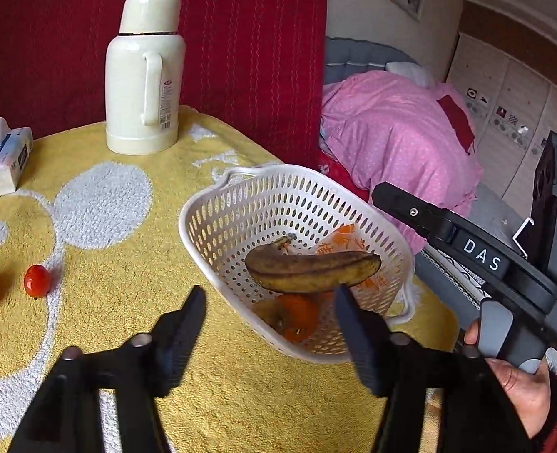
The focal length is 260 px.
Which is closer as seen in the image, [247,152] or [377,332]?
[377,332]

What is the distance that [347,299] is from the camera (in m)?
0.102

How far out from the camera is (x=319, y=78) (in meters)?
1.067

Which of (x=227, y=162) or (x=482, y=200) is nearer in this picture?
(x=227, y=162)

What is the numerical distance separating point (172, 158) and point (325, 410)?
13.96 inches

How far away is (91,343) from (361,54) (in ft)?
6.234

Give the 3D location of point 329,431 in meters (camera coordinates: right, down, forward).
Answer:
(0.039, 0.152, 0.142)

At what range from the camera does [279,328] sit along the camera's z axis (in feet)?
0.584

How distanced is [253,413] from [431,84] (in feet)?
8.010

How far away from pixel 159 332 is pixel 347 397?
0.544 feet

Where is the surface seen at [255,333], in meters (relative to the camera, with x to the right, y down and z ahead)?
(-0.018, 0.087, 0.195)

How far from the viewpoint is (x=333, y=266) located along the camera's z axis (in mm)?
176

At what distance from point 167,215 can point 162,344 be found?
21.6cm

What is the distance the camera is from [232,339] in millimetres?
187

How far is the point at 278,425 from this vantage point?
5.58 inches

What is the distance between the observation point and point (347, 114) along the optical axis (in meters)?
1.239

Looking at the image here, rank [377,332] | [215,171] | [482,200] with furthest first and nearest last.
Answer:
1. [482,200]
2. [215,171]
3. [377,332]

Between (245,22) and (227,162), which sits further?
(245,22)

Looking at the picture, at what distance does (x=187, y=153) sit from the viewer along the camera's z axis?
364 mm

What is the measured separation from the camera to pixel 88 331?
0.492 ft

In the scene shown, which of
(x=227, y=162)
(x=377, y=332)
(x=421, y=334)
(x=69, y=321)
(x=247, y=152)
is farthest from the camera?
(x=247, y=152)

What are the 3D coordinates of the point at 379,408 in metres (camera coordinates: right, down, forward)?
(0.084, 0.150, 0.160)

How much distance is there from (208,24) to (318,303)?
0.962 meters
